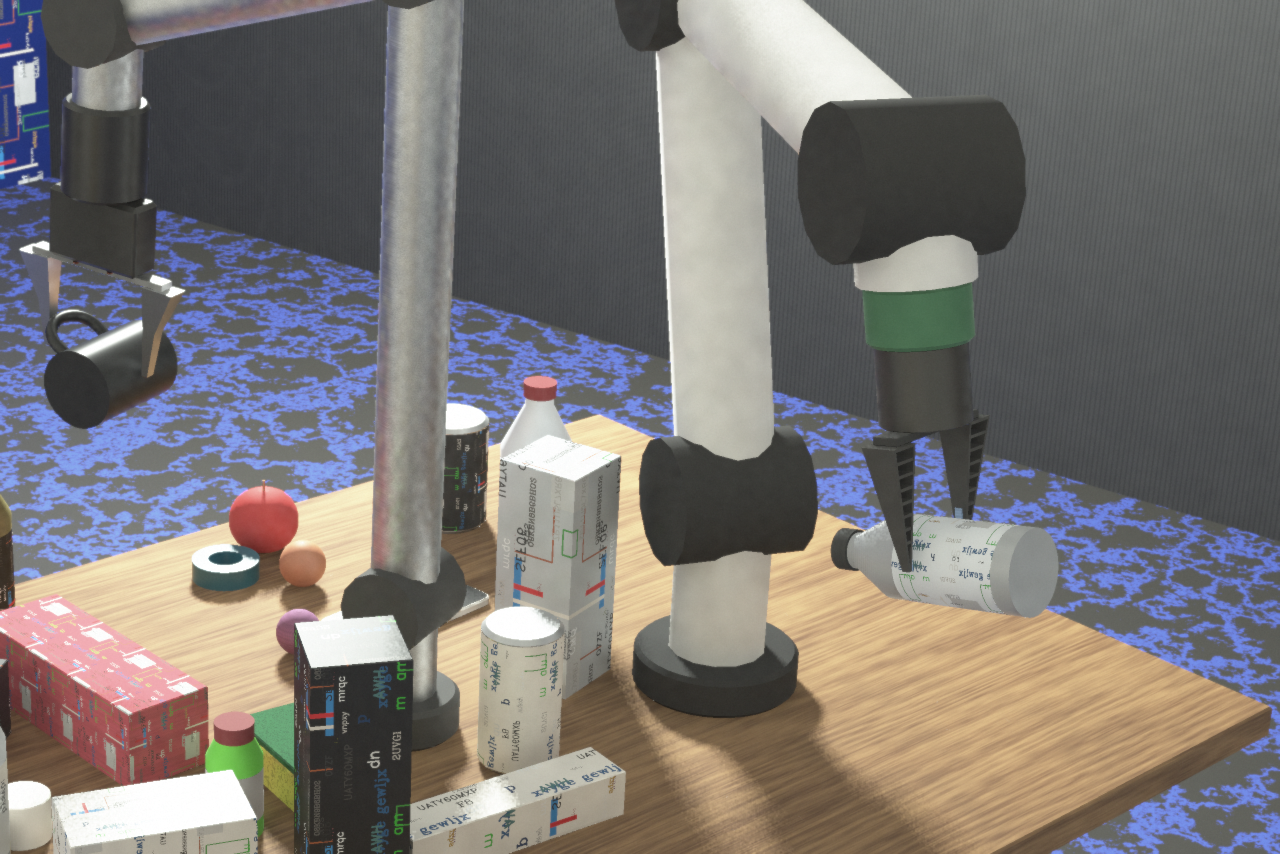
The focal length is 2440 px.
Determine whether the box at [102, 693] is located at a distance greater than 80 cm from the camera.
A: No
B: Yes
B

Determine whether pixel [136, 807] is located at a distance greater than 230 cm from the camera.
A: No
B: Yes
A

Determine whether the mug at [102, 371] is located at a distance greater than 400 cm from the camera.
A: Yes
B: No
B

